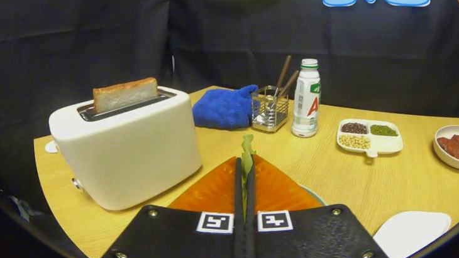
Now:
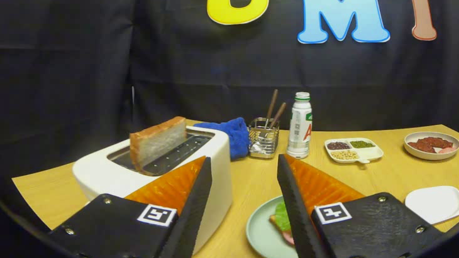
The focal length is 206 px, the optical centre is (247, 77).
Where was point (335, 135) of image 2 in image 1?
[359, 115]
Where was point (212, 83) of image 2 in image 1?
[239, 51]
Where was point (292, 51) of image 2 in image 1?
[318, 15]
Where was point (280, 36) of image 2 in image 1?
[304, 0]
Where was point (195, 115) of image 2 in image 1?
[220, 81]
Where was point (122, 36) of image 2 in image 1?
[159, 11]
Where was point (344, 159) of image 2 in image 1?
[350, 147]
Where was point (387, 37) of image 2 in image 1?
[426, 1]
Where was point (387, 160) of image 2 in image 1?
[404, 157]
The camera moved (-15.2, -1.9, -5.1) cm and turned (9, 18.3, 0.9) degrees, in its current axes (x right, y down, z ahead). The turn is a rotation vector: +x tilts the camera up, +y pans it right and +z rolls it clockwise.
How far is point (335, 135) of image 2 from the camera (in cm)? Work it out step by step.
Match in image 1: (359, 115)
Lens distortion: too large to triangulate
Depth by eye ≈ 66.4 cm
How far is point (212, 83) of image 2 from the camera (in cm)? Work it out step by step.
Match in image 1: (239, 51)
Lens distortion: small
Without the rotation = (239, 51) rotated by (-9, -18.3, -0.9) degrees = (170, 84)
Shift in x = 170 - 212 = -42 px
Pixels from centre = 170 - 247 = -77 px
Depth = (focal length * move right - pixels from centre * move ahead) / shift = (206 * (-15.2) - (-77) * (-5.1)) / (-42) = (-3131.2 - 392.7) / (-42) = -3523.9 / (-42) = 83.9 cm
